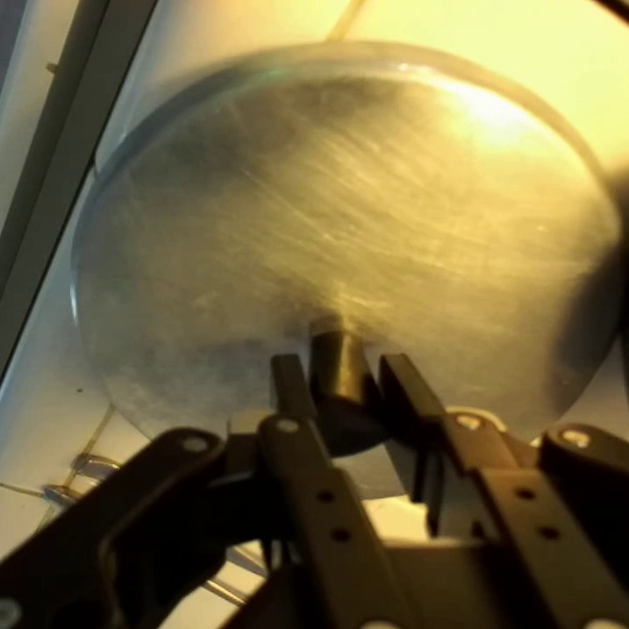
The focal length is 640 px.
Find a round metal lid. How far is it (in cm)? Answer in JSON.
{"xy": [354, 185], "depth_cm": 15.1}
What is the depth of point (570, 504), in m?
0.12
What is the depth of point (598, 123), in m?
0.16
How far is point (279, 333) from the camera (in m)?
0.18
